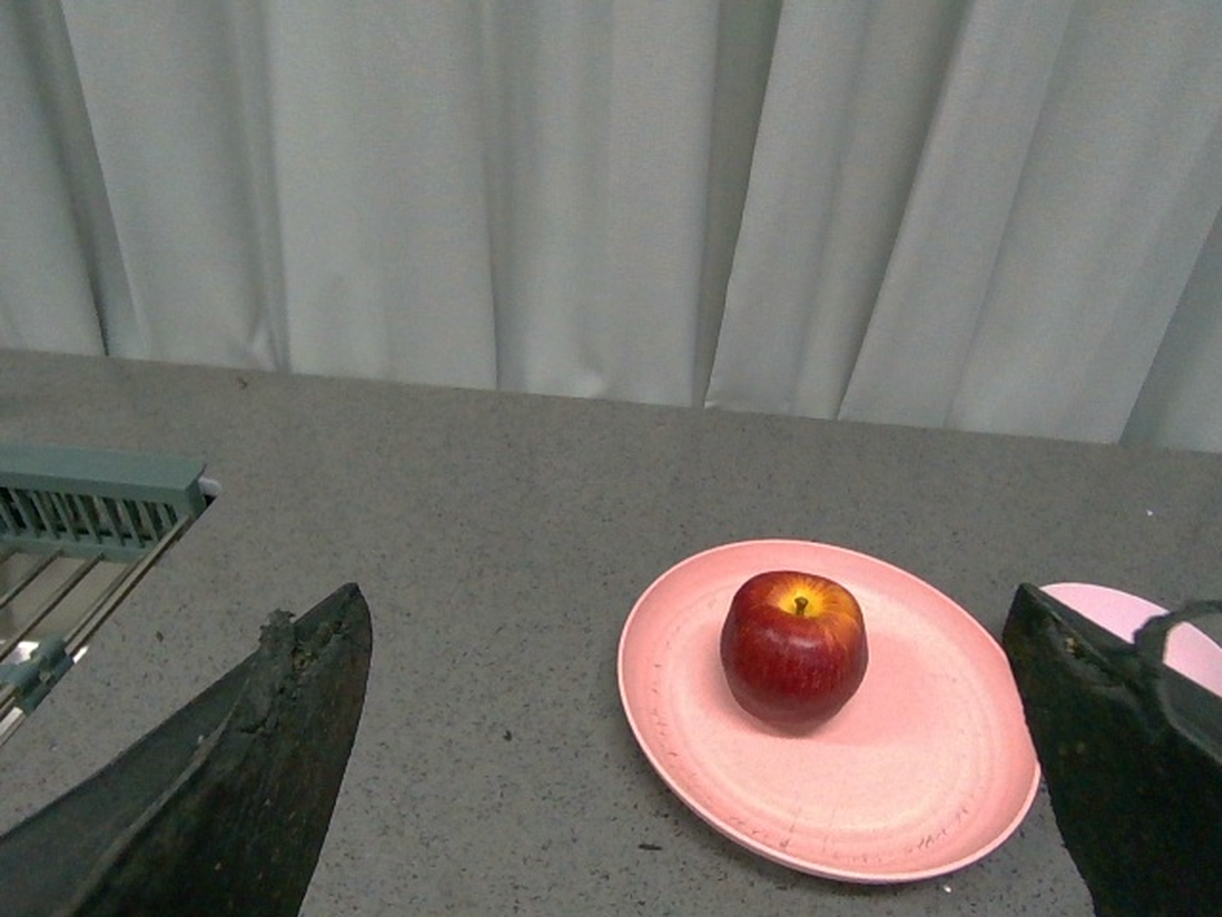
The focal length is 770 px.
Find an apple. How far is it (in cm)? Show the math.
Pixel: (795, 654)
Endpoints: (794, 572), (794, 726)
Apparent span = 726 − 572 = 154 px
Real span ≈ 8.1 cm
Distance = focal length × real span ÷ apparent span = 770 × 8.1 ÷ 154 = 40.5 cm
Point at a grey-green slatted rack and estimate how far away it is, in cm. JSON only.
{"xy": [90, 516], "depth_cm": 62.4}
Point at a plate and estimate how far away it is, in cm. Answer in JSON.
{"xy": [919, 778], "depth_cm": 39.6}
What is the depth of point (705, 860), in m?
0.360
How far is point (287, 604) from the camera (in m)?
0.493
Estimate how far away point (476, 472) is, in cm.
62.7
